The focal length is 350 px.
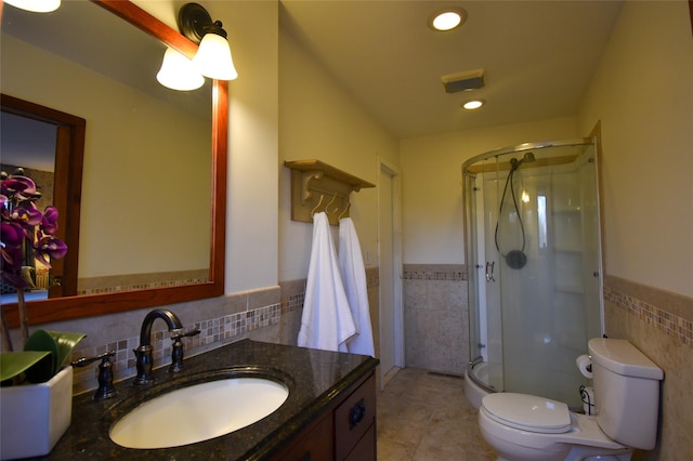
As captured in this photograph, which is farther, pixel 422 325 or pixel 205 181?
pixel 422 325

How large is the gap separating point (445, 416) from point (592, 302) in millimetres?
1270

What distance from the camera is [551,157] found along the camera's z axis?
2467mm

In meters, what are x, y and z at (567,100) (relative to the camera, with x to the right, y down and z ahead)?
(1.71, -1.01, 2.70)

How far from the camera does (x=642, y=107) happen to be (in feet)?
4.79

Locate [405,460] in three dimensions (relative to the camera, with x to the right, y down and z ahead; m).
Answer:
(0.34, 1.32, 2.01)

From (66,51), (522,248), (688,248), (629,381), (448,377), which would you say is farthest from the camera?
(448,377)

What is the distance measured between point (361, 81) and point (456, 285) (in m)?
2.04

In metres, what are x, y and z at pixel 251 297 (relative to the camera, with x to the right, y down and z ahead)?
(-0.37, 0.26, 1.36)

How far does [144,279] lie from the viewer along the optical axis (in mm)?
1009

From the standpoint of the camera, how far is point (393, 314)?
11.1 feet

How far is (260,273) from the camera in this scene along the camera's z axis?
1.43 m

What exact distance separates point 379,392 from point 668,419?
1924 millimetres

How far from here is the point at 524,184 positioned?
258cm

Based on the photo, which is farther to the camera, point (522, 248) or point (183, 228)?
point (522, 248)

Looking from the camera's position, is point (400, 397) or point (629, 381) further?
point (400, 397)

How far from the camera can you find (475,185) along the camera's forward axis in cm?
308

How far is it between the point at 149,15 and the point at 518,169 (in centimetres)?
243

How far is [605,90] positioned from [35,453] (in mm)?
2740

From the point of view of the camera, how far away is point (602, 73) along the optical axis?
2.07 m

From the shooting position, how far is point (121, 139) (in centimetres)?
97

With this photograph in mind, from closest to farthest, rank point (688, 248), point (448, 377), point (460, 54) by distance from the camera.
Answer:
point (688, 248), point (460, 54), point (448, 377)

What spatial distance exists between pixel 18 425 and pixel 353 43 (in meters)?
1.99
